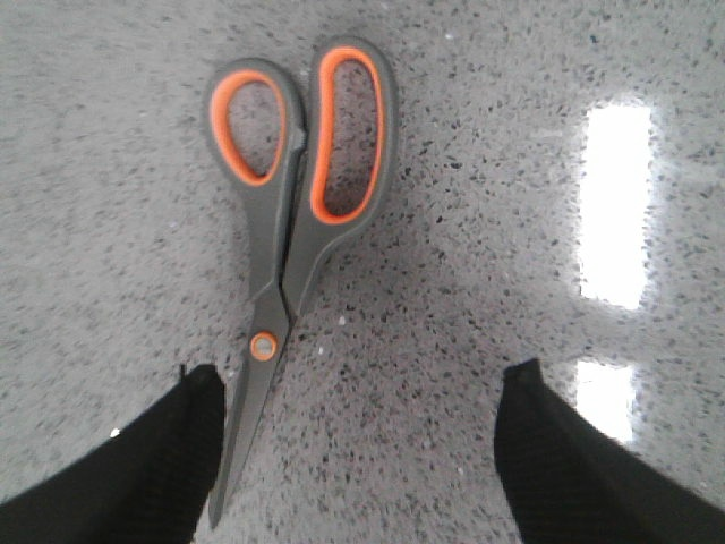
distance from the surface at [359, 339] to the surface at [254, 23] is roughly 0.13 meters
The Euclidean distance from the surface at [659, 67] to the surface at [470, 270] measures 0.09 meters.
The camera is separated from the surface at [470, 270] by 0.21 meters.
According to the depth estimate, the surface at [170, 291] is 0.24 meters from the camera.
